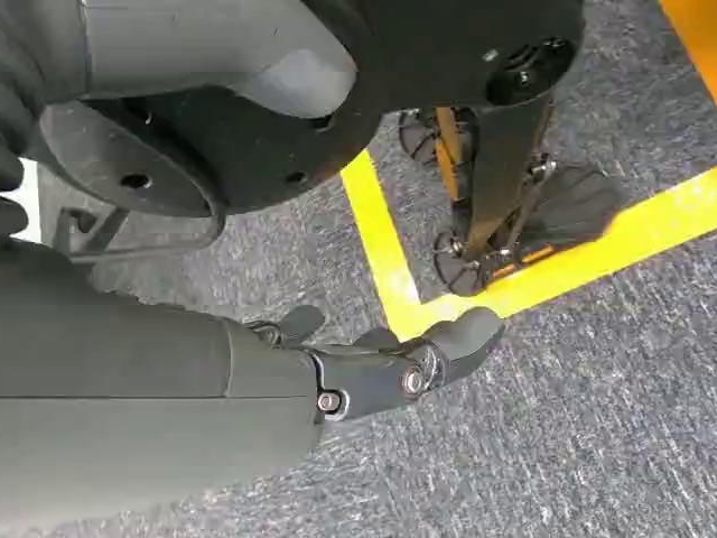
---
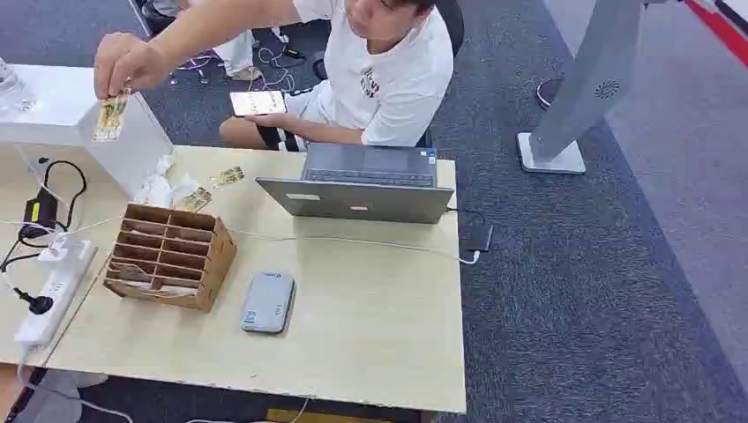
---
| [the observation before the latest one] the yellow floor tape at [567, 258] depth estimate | 525 mm |
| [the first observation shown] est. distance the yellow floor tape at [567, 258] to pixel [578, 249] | 15 mm |
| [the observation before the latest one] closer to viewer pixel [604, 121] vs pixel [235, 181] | pixel [235, 181] |
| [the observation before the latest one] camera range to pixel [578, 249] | 519 mm |
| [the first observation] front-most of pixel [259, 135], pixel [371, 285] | pixel [259, 135] |
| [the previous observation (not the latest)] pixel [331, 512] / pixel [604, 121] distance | 596 mm |
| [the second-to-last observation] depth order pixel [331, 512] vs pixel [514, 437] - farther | pixel [331, 512] |
